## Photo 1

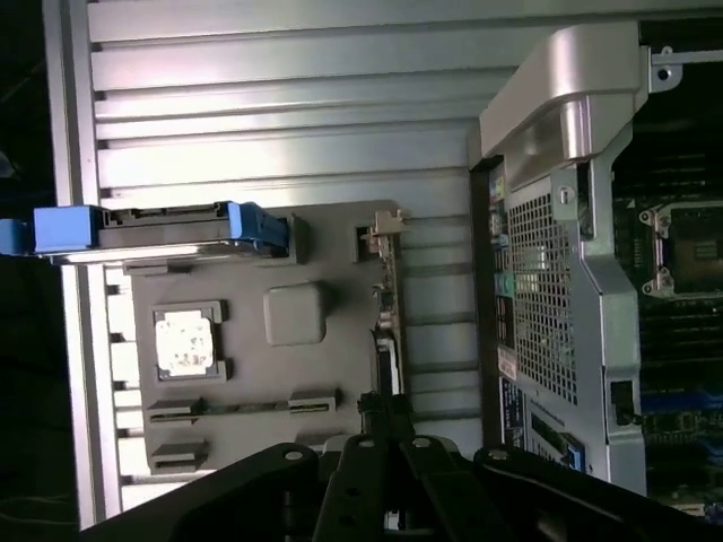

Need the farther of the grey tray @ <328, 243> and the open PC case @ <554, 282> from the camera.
the grey tray

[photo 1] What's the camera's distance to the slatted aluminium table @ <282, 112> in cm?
36.2cm

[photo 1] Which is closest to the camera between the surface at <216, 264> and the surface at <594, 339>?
the surface at <594, 339>

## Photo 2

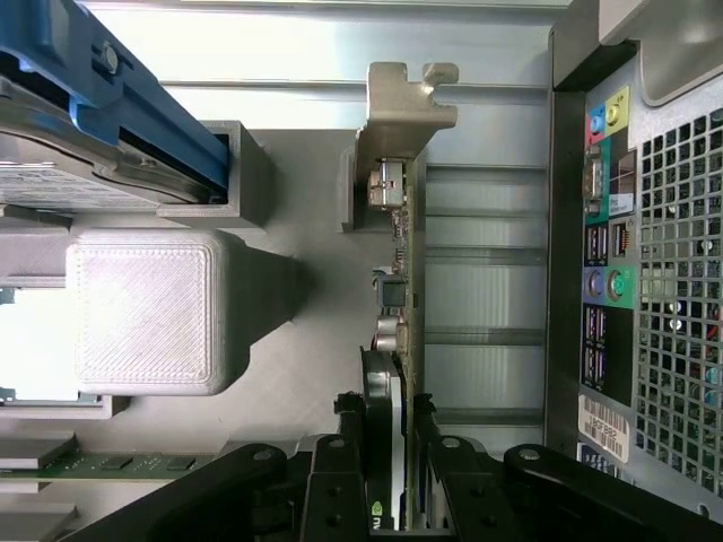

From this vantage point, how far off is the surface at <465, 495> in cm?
8.3cm

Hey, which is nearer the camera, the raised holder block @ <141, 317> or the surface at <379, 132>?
the raised holder block @ <141, 317>

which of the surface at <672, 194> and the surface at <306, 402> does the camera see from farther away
the surface at <306, 402>

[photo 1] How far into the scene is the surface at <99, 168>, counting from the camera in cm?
36.6cm

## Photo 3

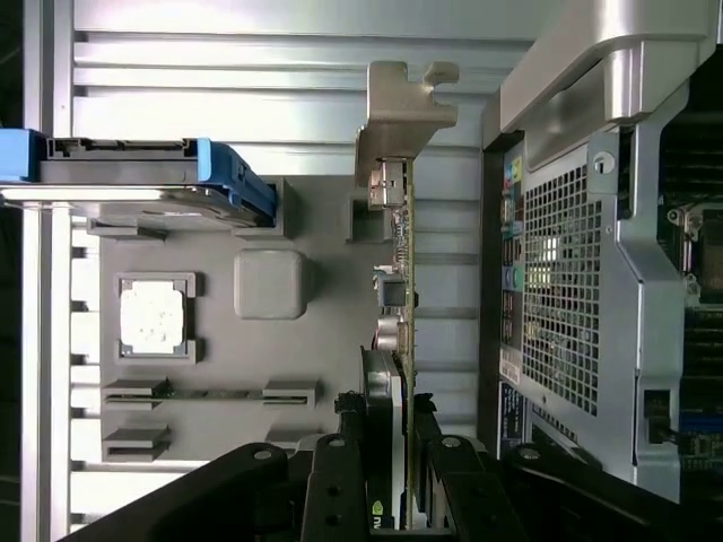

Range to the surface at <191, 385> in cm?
32.2cm

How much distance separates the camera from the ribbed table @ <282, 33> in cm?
32.6cm

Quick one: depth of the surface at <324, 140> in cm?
32.7cm

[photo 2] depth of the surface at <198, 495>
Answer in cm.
8.5cm

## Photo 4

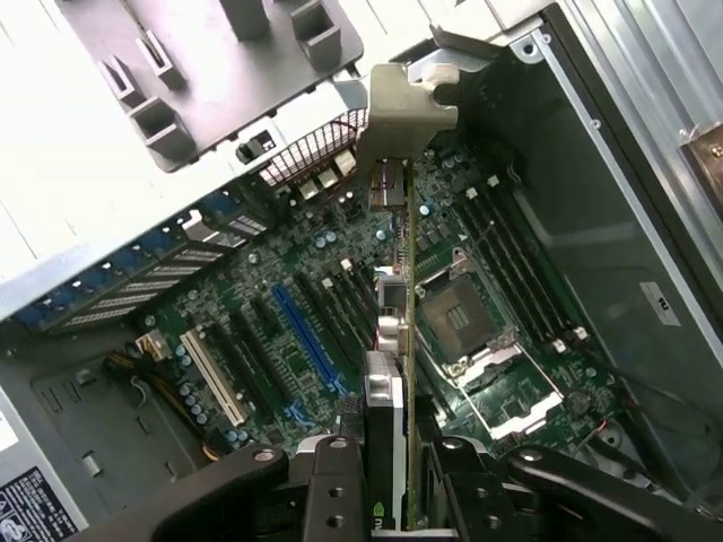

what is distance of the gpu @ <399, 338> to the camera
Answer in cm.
15.1cm

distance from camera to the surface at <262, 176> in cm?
29.8cm

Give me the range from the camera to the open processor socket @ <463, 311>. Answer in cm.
37.1cm

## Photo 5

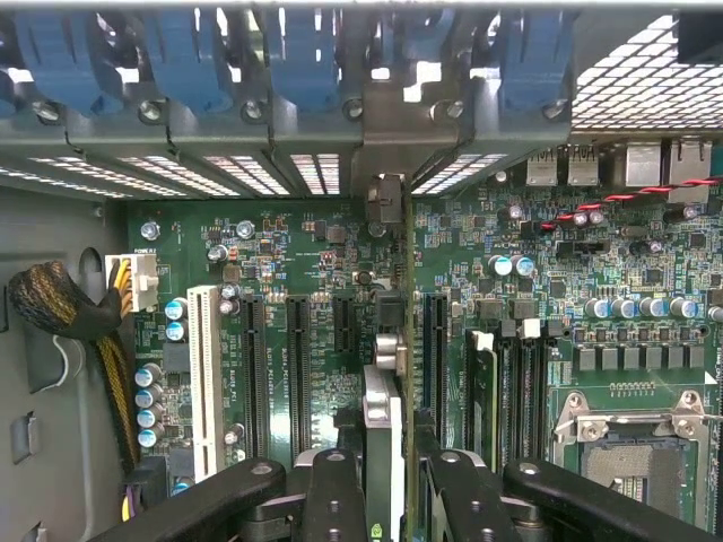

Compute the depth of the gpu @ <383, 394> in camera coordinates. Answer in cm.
14.5cm

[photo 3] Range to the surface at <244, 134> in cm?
32.7cm

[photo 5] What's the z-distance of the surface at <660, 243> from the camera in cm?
19.3cm

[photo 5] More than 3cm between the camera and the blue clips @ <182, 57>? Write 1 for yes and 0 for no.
1

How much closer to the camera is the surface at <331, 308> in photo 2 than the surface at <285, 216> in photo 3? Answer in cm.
7.3cm

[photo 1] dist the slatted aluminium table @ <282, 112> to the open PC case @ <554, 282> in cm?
24.9cm

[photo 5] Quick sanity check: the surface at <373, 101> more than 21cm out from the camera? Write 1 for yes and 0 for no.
0

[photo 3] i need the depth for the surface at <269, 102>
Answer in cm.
32.7cm

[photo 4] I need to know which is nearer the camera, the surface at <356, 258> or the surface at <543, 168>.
the surface at <543, 168>

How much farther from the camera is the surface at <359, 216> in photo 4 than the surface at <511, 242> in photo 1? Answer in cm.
6.4cm

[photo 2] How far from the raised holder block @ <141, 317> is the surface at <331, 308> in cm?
14.3cm

